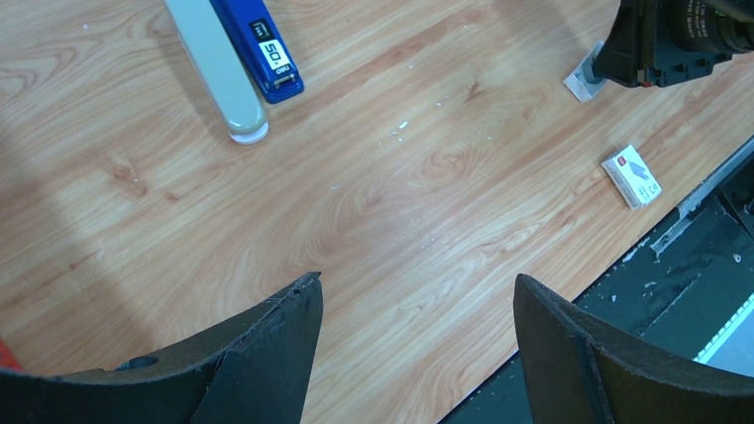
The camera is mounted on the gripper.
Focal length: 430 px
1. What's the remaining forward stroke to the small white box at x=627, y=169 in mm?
211 mm.
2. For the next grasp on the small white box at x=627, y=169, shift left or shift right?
Right.
